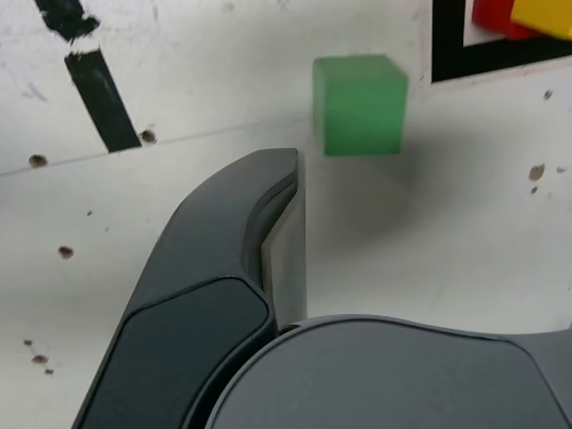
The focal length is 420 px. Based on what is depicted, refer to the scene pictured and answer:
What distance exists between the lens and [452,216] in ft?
0.945

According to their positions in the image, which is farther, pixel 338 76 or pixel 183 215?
pixel 338 76

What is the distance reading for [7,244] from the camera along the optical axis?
0.867ft

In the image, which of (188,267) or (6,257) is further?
(6,257)

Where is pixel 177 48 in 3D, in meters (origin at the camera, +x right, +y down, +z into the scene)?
(-0.055, -0.085, 0.210)

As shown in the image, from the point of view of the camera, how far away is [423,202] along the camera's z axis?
279 millimetres

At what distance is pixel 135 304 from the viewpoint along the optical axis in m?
0.074

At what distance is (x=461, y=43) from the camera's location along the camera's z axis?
0.222 metres

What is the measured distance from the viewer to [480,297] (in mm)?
339

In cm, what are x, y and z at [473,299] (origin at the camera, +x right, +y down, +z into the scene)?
(15.4, 7.0, 33.9)

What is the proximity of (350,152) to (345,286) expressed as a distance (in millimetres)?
140

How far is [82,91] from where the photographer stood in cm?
21.6

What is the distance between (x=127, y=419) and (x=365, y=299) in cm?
28.3

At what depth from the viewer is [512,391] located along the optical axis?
0.176 ft

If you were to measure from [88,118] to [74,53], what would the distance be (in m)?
0.034

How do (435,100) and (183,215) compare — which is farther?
(435,100)

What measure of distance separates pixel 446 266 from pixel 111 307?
252 millimetres

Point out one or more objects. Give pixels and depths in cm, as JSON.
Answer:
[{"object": "green cube", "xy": [360, 103], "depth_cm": 19.1}]
